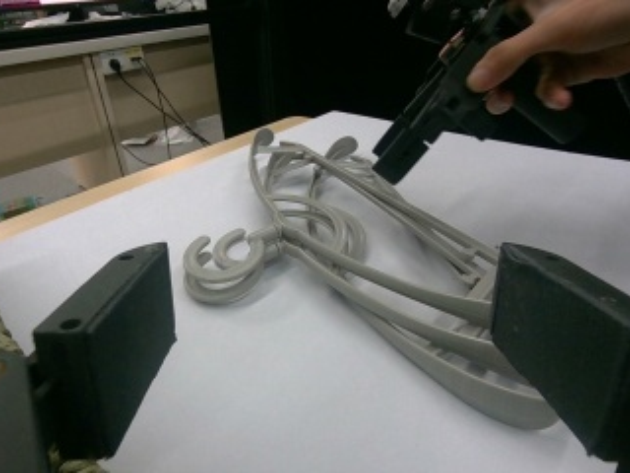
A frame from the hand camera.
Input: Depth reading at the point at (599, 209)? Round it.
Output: The depth at the point at (599, 209) is 17 inches.
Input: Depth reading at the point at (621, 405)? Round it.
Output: The depth at the point at (621, 405) is 3 inches.
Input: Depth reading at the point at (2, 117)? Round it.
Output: The depth at the point at (2, 117) is 50 inches.
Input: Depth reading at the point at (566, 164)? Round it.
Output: The depth at the point at (566, 164) is 21 inches.
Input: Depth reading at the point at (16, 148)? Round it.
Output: The depth at the point at (16, 148) is 52 inches.
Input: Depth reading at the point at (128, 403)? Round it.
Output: The depth at the point at (128, 403) is 3 inches.
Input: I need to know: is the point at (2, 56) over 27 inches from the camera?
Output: Yes.
